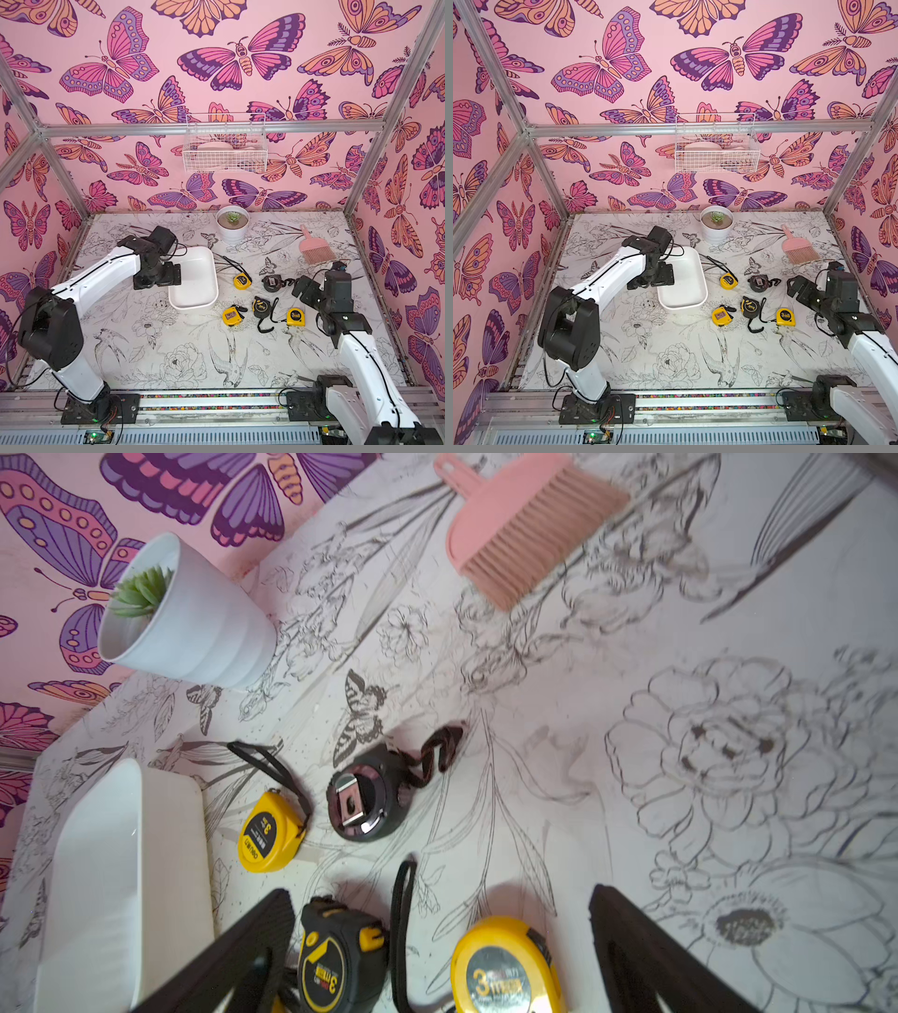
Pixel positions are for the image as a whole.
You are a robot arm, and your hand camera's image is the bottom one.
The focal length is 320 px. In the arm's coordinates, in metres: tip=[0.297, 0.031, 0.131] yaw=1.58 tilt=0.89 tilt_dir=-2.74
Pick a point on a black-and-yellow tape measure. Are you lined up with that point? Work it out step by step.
Black-and-yellow tape measure: pixel (340, 961)
Going straight down, the gripper lands at: (526, 875)
Gap right in the image ≈ -0.114 m
Gap up in the image ≈ -0.050 m
Image right, in the arm's axes = (cos(yaw), sin(yaw)) = (cos(1.58), sin(1.58)) = (-0.009, 1.000)
Image up, in the arm's axes = (-sin(yaw), cos(yaw)) = (-1.000, -0.009)
Move = gap right × image right + gap up × image up = -0.114 × (-0.009, 1.000) + (-0.050) × (-1.000, -0.009) = (0.051, -0.114) m
Goal = tip + move = (0.297, 0.031) + (0.051, -0.114) = (0.348, -0.083) m
Length of the move = √(0.051² + (-0.114)²) = 0.125 m
Lined up (within 0.02 m)? 0.125 ≥ 0.02, so no
